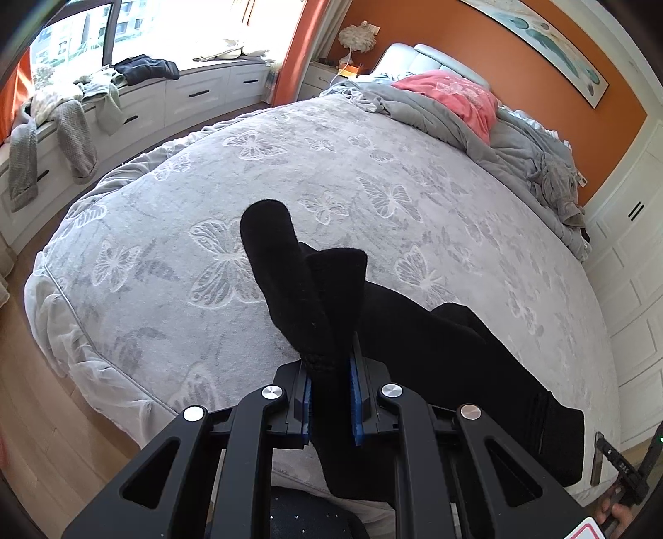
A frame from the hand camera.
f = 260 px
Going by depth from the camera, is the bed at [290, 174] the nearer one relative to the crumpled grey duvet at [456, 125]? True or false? true
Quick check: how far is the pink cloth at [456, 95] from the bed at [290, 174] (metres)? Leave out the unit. 1.200
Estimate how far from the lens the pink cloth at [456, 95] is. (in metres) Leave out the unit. 0.961
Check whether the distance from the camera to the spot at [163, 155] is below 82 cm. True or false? true
